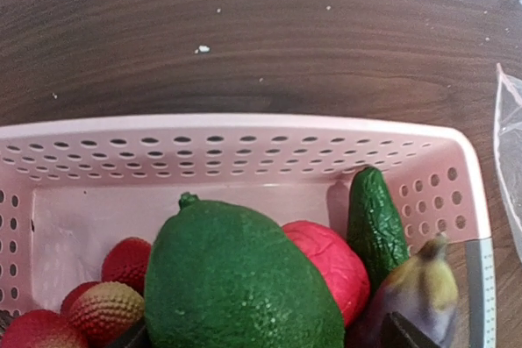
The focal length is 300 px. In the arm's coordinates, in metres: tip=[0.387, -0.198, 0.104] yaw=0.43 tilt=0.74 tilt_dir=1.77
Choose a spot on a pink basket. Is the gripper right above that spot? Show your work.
Pink basket: pixel (73, 187)
Going straight down, the gripper lands at: (273, 330)
Offset right in the picture ≈ -0.120 m
Offset up in the picture ≈ 0.066 m
Picture right, in the arm's axes = (cos(yaw), sin(yaw)) = (cos(0.43), sin(0.43)) = (0.909, 0.417)
Picture up, in the arm's axes = (-sin(yaw), cos(yaw)) = (-0.417, 0.909)
Move = offset right × picture right + offset up × picture up = -0.120 × (0.909, 0.417) + 0.066 × (-0.417, 0.909) = (-0.137, 0.010) m
New position = tip + move = (0.387, -0.198) + (-0.137, 0.010) = (0.250, -0.188) m
Length of the move = √((-0.137)² + 0.010²) = 0.137 m
Lined up (within 0.02 m)? 0.137 ≥ 0.02, so no
